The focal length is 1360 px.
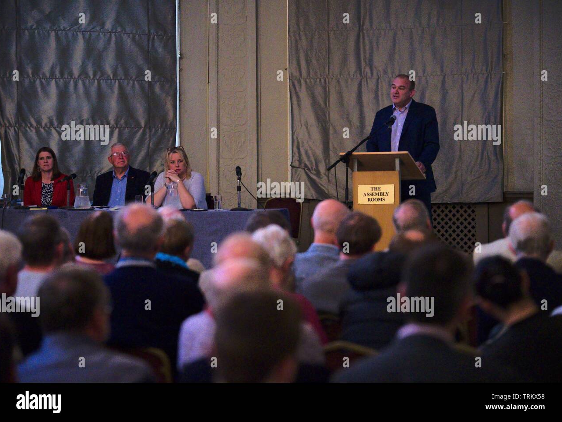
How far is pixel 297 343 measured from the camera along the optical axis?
104 inches

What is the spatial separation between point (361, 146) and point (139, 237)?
10.1m

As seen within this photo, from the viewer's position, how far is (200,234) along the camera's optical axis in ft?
34.8

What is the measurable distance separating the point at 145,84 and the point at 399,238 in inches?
420

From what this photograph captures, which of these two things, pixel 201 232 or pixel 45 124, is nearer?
pixel 201 232

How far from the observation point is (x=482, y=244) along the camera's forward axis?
48.4 feet

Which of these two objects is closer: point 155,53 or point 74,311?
point 74,311

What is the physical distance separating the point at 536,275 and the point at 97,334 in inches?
89.3

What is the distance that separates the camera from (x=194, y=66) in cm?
1573

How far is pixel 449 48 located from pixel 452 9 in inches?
16.7

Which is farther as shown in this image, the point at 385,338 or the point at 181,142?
the point at 181,142

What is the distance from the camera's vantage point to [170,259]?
19.5ft

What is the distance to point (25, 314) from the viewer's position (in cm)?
431

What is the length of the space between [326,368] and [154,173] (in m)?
7.77

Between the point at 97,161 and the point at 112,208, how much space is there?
15.0 feet

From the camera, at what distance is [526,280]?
3871mm

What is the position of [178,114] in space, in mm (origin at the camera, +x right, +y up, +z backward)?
(-1195, 1115, -15820)

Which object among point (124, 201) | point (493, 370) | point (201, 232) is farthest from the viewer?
point (124, 201)

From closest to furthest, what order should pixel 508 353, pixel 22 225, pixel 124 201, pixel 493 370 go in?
pixel 493 370 < pixel 508 353 < pixel 22 225 < pixel 124 201

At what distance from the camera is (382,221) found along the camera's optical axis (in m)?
10.1

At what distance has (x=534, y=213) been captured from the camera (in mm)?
5875

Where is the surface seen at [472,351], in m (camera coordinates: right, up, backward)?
(0.45, -0.33, -3.22)

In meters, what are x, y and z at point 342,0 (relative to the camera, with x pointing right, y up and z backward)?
(0.69, 2.36, -15.28)
